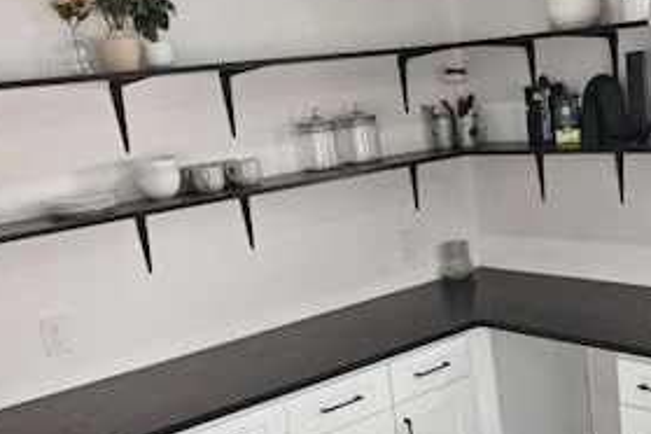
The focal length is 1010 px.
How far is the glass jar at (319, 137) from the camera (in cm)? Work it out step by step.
Edges: (314, 110), (314, 172)
True size ≈ 21.9 cm
Apparent size = 172 - 110 = 62 px
Depth = focal length * true size / apparent size = 1010 * 21.9 / 62 = 356.8 cm
